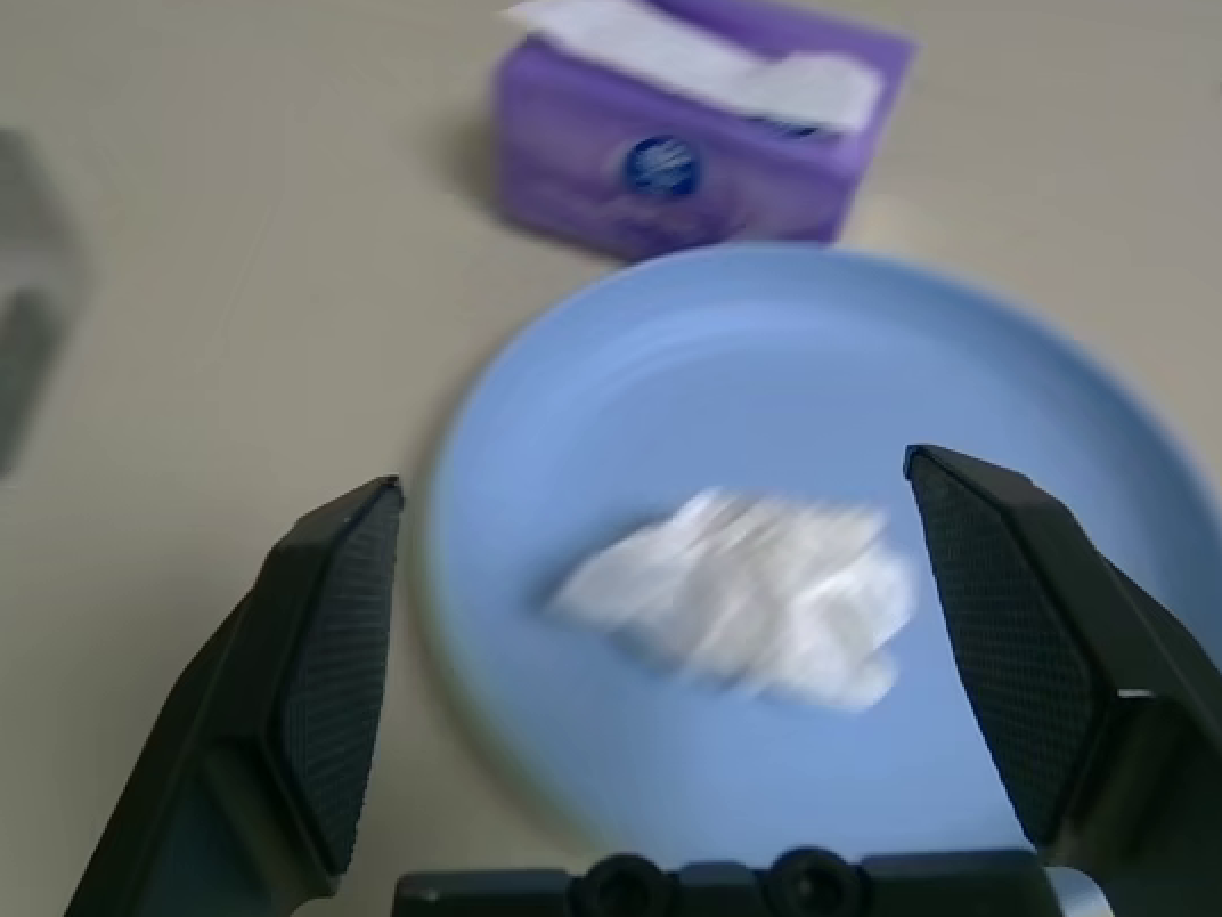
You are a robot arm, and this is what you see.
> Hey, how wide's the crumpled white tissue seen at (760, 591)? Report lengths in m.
about 0.046 m
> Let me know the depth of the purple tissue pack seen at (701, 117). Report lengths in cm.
about 27.3 cm
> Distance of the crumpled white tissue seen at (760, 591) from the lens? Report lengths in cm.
about 21.2 cm
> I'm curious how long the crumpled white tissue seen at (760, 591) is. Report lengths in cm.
about 8.0 cm
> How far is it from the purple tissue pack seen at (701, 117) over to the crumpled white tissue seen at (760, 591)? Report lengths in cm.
about 14.8 cm
